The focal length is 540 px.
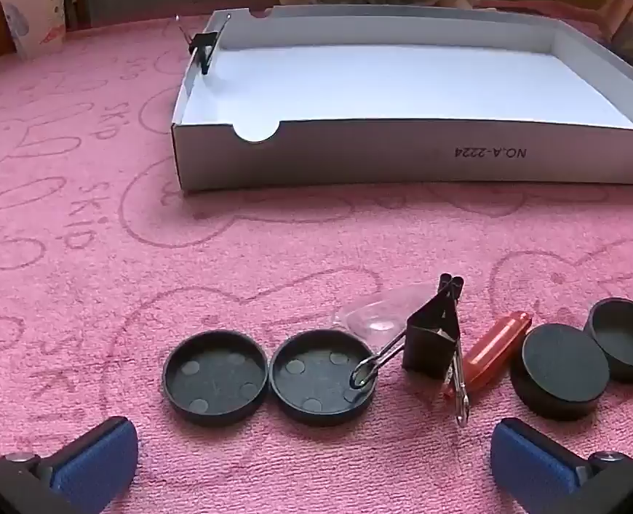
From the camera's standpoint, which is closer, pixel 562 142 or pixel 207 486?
pixel 207 486

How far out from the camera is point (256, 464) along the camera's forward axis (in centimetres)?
15.0

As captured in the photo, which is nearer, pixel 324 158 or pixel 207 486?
pixel 207 486

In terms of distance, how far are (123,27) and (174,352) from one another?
0.47 m

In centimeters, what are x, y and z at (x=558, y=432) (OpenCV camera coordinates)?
(7.8, 5.5, 15.6)

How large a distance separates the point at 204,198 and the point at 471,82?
22.6 centimetres

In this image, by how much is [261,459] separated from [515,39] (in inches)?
16.75

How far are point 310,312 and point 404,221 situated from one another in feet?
0.23

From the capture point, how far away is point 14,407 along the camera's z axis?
0.16 metres

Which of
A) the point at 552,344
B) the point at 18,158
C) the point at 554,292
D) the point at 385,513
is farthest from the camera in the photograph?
the point at 18,158

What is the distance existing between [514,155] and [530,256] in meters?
0.06

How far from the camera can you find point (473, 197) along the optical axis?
0.25 m

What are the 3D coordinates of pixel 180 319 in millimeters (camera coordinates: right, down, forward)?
(-50, 23, 194)

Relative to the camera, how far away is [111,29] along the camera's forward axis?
0.51m

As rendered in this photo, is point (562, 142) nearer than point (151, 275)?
No

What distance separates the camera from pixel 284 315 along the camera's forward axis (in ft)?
0.64

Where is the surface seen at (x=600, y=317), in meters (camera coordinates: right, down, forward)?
(0.106, 0.021, 0.182)

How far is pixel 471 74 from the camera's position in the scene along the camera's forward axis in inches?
15.05

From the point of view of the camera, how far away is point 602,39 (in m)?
0.50

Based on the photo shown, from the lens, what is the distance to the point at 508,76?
38.5cm

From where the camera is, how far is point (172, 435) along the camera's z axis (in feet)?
0.51

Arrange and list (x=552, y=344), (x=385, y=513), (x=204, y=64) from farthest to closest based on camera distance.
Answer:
(x=204, y=64) > (x=552, y=344) > (x=385, y=513)

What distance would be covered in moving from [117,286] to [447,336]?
5.10 inches
